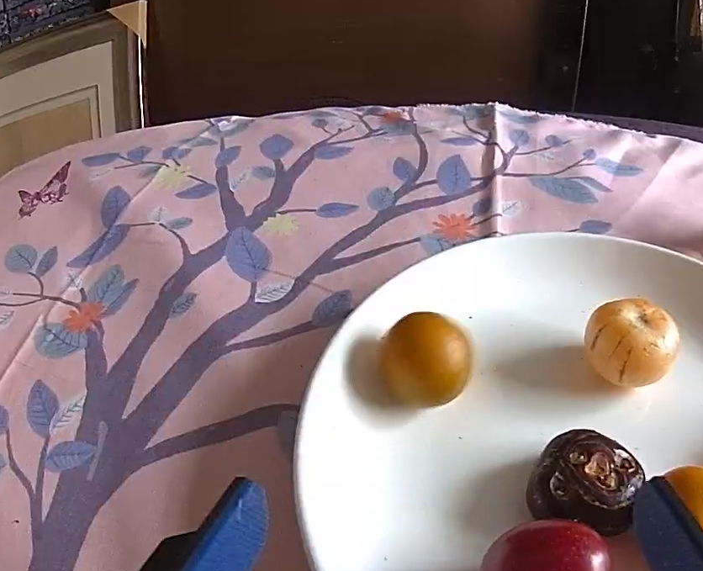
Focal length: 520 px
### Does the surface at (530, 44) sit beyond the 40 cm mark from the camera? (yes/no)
Yes

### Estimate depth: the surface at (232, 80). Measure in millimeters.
980 mm

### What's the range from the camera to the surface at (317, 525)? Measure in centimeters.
13.7 cm

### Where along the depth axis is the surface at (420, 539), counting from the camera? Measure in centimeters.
15.8 cm

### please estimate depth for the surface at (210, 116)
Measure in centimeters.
101.5 cm

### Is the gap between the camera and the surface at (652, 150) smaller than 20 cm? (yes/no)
No

